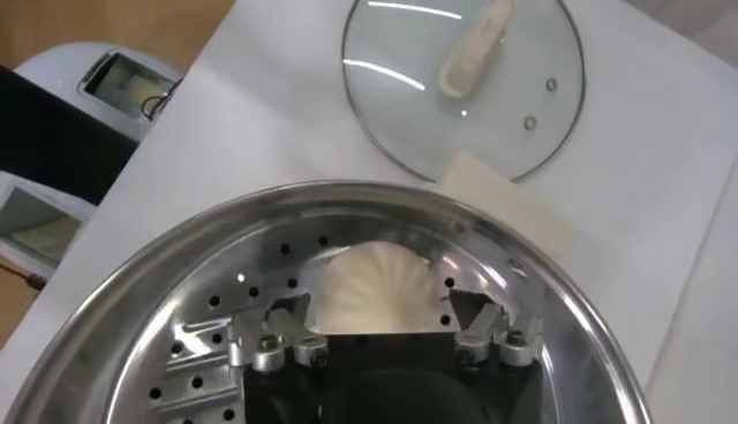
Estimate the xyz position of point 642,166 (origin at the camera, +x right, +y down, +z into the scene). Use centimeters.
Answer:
(32.3, -6.2, 44.8)

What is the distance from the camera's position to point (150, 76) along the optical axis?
96.7cm

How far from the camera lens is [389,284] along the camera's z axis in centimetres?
23.0

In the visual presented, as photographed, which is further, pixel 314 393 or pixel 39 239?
pixel 39 239

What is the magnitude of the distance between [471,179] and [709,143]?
310 mm

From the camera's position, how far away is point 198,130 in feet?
1.33

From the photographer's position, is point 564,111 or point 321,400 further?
point 564,111

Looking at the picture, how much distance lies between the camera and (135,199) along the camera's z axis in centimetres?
38.8

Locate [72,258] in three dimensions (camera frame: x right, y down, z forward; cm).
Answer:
(-29.9, 4.0, 37.4)

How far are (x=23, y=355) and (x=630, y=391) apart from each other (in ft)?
1.61

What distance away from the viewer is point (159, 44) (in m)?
1.15

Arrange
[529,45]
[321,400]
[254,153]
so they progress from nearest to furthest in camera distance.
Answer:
[321,400], [254,153], [529,45]

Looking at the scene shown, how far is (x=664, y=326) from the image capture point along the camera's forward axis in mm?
424

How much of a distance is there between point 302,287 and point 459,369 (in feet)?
0.48

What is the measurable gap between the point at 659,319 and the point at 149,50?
4.539 feet

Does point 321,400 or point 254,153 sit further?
point 254,153

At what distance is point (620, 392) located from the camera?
0.597 feet

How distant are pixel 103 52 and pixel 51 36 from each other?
411mm

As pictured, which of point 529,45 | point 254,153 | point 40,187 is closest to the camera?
point 254,153

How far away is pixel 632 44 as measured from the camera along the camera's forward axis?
471 millimetres

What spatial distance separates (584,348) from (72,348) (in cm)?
24.7

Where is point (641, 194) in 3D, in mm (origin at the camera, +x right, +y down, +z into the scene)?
(318, -29, 443)

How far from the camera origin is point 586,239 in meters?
0.43
